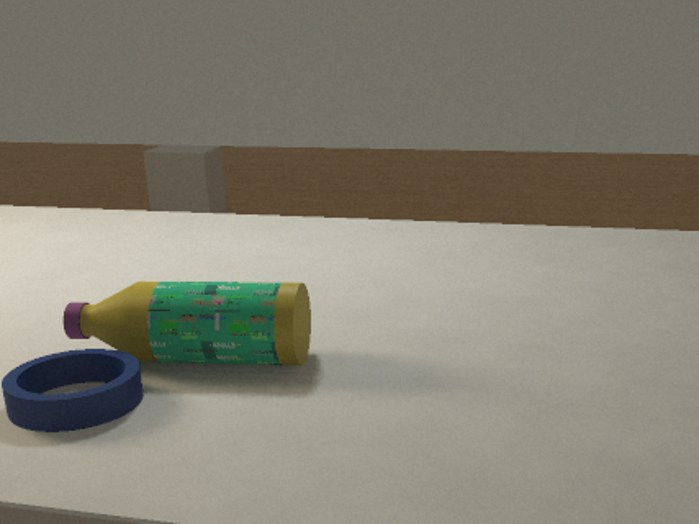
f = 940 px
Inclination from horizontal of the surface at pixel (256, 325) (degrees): 72
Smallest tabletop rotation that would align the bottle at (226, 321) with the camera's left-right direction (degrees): 9
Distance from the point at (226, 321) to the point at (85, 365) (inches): 4.5
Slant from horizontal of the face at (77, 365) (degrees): 90
